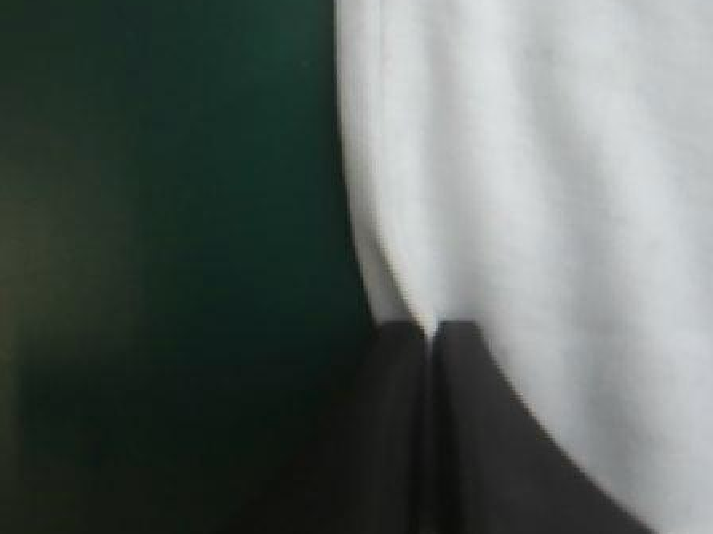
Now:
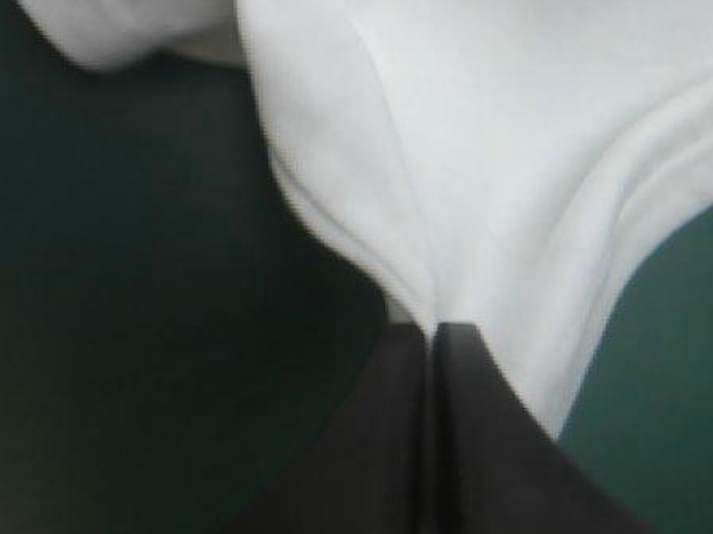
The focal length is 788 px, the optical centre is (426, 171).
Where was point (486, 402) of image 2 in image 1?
on the gripper
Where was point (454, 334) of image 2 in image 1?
on the gripper
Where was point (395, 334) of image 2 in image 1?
on the gripper
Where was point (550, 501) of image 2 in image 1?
on the gripper
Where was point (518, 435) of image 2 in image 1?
on the gripper
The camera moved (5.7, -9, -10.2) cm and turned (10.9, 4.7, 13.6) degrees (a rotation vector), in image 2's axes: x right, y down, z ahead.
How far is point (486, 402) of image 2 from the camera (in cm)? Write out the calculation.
Match in image 1: it moves with the camera, so can't triangulate
Depth by eye ~ 9.1 cm
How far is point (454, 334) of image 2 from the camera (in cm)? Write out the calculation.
Match in image 1: it moves with the camera, so can't triangulate
Depth by eye ~ 11.0 cm
